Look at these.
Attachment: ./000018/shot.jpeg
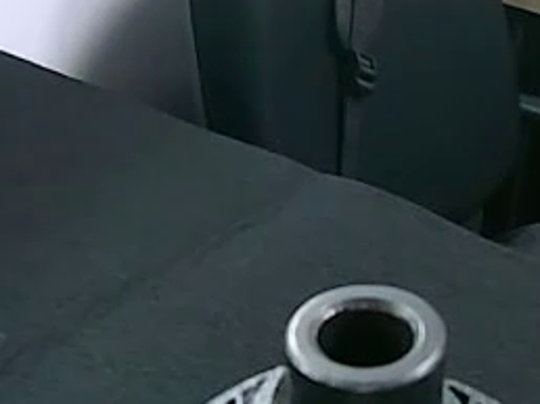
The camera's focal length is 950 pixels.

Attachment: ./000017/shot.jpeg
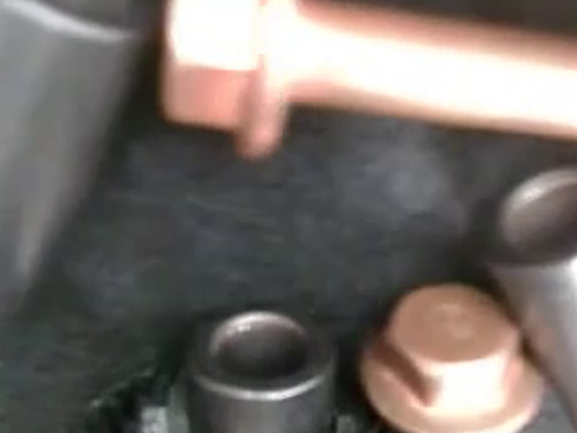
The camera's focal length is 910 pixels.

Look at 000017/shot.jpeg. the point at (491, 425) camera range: 10.8 cm
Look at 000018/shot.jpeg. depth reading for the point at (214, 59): 84.3 cm
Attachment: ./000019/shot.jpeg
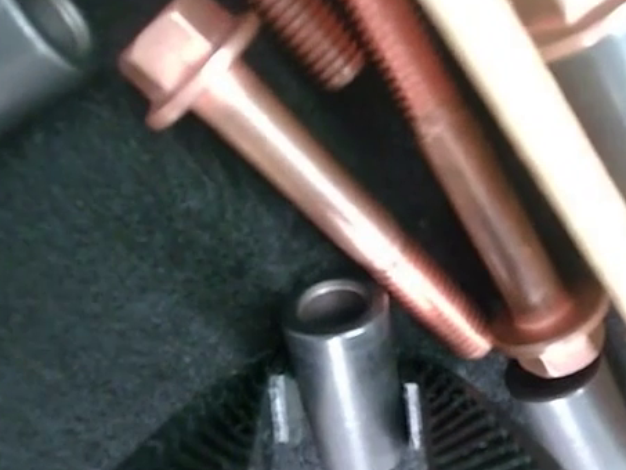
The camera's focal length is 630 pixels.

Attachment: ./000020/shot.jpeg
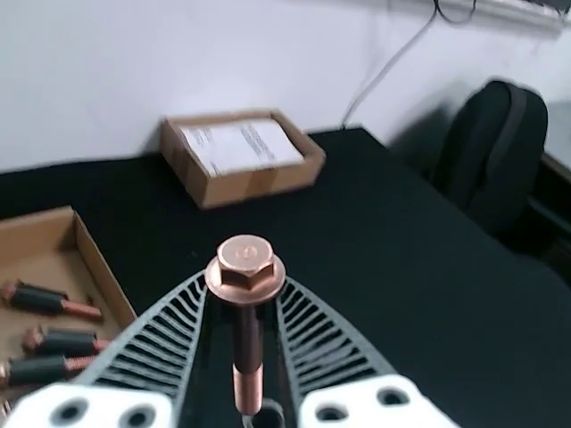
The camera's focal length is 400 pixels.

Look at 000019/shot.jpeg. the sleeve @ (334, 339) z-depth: 10.7 cm
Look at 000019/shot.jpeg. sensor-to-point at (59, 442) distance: 13.6 cm
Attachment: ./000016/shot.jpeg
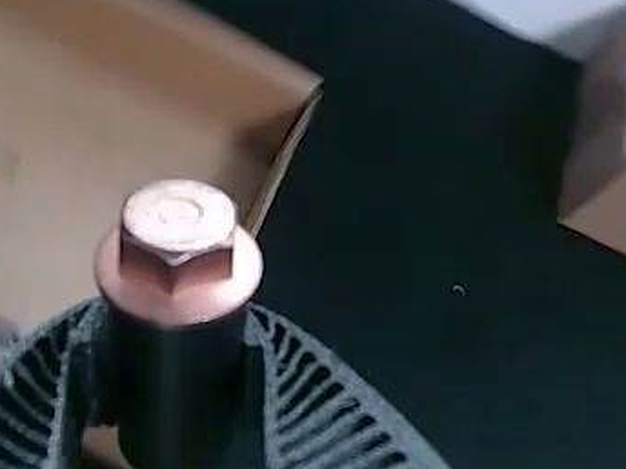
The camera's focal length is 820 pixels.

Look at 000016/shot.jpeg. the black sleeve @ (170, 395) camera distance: 11.6 cm
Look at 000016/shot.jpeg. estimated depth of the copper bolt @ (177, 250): 10.3 cm
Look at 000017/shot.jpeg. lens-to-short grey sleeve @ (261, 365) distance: 11.1 cm
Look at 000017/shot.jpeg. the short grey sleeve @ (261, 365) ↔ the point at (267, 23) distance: 4.9 cm
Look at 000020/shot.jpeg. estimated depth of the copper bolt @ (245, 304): 10.7 cm
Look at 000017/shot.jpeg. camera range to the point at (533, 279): 9.6 cm
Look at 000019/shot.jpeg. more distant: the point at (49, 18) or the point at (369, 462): The point at (369, 462)
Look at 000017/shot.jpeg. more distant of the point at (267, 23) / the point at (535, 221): The point at (535, 221)
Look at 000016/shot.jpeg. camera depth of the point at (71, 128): 32.9 cm
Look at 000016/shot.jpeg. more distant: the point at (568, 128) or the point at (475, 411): The point at (568, 128)
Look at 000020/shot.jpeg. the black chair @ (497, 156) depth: 102.2 cm
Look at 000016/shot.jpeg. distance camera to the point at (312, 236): 34.6 cm
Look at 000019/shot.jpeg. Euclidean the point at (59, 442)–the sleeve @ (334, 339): 6.9 cm
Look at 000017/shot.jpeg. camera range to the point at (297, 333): 11.0 cm
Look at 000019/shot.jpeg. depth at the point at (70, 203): 11.5 cm
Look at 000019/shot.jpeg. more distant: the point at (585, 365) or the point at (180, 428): The point at (585, 365)
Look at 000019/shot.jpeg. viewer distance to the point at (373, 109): 11.5 cm
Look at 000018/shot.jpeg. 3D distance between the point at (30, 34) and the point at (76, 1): 6.4 cm
